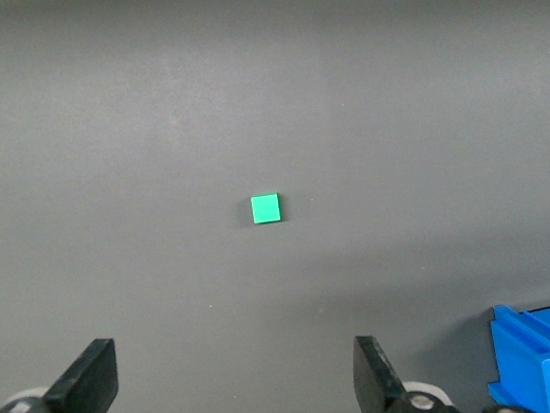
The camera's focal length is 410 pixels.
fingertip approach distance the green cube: 40.4 cm.
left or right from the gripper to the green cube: Right.
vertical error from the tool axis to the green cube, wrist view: Up: 3.4 cm.
